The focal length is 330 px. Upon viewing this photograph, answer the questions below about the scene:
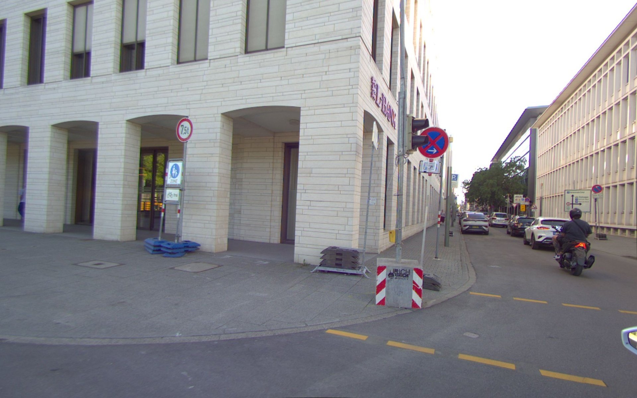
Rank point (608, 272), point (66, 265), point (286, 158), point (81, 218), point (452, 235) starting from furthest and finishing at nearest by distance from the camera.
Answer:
1. point (452, 235)
2. point (81, 218)
3. point (286, 158)
4. point (608, 272)
5. point (66, 265)

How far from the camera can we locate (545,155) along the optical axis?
1819 inches

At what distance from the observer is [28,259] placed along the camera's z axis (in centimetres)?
709

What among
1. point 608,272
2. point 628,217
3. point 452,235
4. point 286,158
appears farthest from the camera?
point 628,217

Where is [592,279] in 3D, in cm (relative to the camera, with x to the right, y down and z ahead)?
(628, 174, 756)

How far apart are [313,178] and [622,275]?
26.8 ft

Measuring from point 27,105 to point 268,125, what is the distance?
8.90 meters

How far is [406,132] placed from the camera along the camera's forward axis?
5979 millimetres

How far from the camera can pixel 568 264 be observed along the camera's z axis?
27.5 feet

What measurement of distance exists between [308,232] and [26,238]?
8.96 metres

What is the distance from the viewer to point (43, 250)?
817 cm

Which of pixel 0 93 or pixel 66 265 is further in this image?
pixel 0 93

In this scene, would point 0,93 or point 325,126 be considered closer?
point 325,126

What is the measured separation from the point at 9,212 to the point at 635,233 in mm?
38256

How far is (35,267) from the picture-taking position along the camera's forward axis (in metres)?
6.51

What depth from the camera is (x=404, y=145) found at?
5.39 metres

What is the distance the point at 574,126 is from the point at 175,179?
145ft

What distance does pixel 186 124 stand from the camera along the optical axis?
27.0 ft

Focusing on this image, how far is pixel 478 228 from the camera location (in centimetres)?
2395

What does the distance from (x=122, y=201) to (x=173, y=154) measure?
11.1 feet

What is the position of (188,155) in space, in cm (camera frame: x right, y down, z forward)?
(-369, -123, 910)

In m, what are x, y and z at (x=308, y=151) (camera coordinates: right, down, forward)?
(-0.29, -1.14, 7.81)

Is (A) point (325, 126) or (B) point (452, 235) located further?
(B) point (452, 235)
